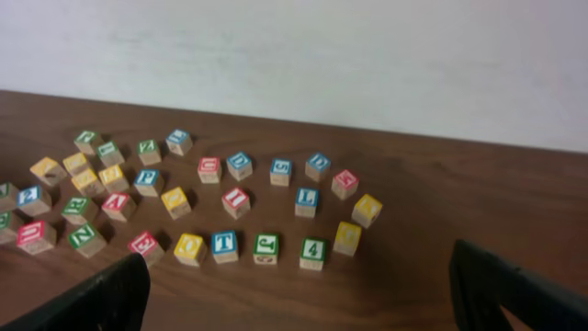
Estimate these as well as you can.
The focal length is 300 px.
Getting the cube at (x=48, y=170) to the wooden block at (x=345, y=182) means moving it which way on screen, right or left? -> right
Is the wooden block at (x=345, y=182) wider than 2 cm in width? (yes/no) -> yes
